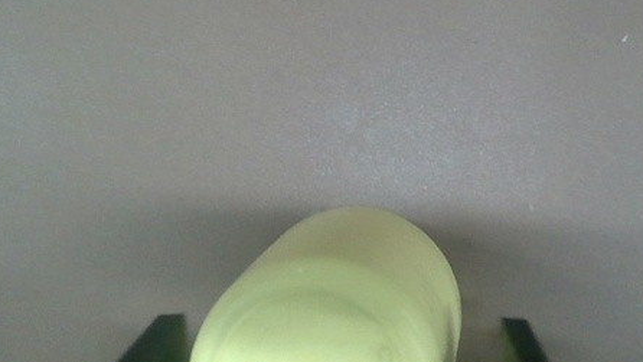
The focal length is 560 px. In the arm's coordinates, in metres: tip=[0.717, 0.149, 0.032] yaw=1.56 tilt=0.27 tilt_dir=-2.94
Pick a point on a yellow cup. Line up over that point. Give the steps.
Yellow cup: at (327, 354)
Spot straight below the gripper: (348, 335)
Error right in the picture ≈ 0.002 m
Error up in the picture ≈ 0.006 m, after correcting for the viewing angle (in raw pixels, the point is below the landing spot)
Picture right, in the arm's axes = (cos(yaw), sin(yaw)) = (cos(1.56), sin(1.56)) = (0.011, 1.000)
Picture up, in the arm's axes = (-sin(yaw), cos(yaw)) = (-1.000, 0.011)
Move = error right × picture right + error up × picture up = 0.002 × (0.011, 1.000) + 0.006 × (-1.000, 0.011) = (-0.006, 0.002) m
New position = tip + move = (0.717, 0.149) + (-0.006, 0.002) = (0.711, 0.151) m
Distance to move = √((-0.006)² + 0.002²) = 0.006 m
Lined up to begin with (within 0.02 m)? 0.006 < 0.02, so yes
